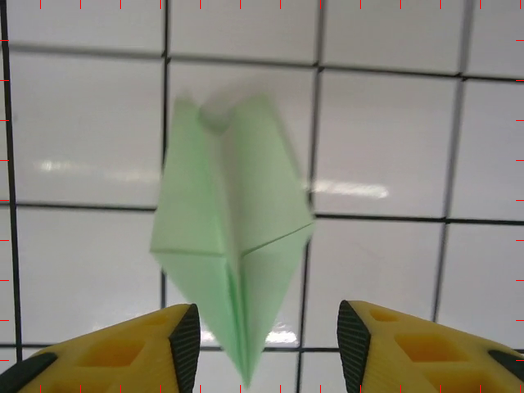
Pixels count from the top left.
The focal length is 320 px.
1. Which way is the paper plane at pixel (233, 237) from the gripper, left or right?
Left
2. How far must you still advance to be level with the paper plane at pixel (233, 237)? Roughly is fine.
12 centimeters
